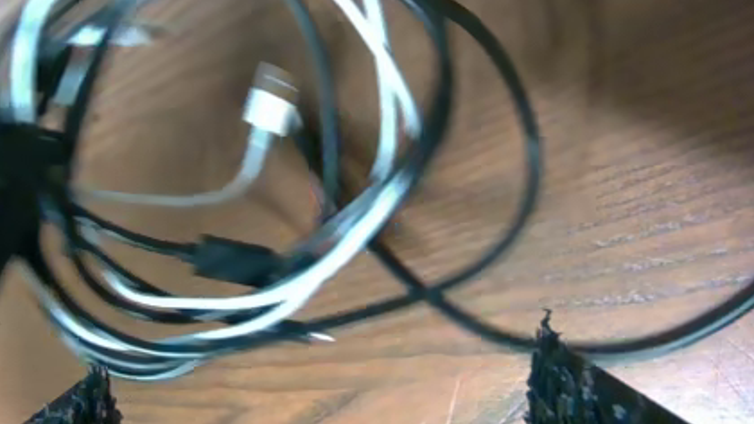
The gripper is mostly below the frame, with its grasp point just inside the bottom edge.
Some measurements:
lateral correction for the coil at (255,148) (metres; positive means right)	-0.03
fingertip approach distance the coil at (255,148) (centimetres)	23
